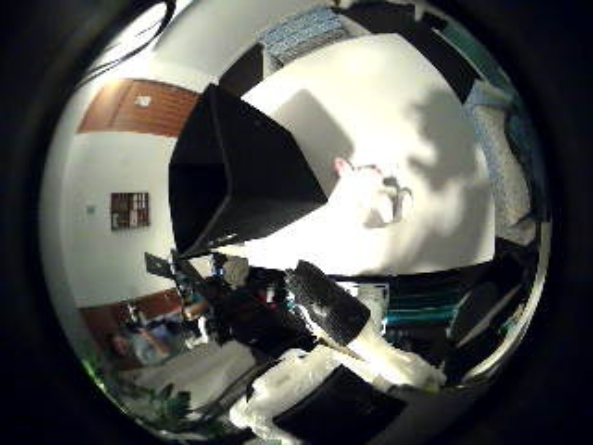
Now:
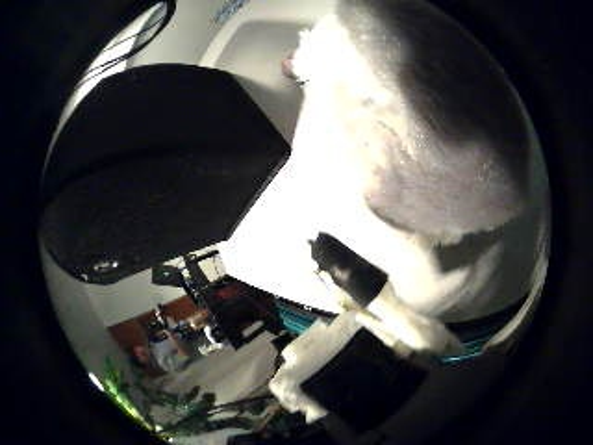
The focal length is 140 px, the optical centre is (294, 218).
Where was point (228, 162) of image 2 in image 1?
[315, 205]
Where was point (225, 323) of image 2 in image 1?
[220, 315]
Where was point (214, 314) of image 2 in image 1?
[211, 305]
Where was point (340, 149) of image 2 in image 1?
[346, 206]
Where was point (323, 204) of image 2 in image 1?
[336, 224]
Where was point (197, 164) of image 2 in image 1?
[310, 205]
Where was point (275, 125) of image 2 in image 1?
[321, 187]
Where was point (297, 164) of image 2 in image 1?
[328, 207]
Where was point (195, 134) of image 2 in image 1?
[310, 194]
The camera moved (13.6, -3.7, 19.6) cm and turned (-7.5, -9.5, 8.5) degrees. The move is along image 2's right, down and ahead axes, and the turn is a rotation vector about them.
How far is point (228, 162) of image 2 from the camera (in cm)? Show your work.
Same point in image 1: (315, 205)
Lens distortion: too large to triangulate
Estimated depth ≈ 9.2 cm
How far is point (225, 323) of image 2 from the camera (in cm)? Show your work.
Same point in image 1: (220, 315)
Lens distortion: too large to triangulate
Estimated depth ≈ 61.4 cm
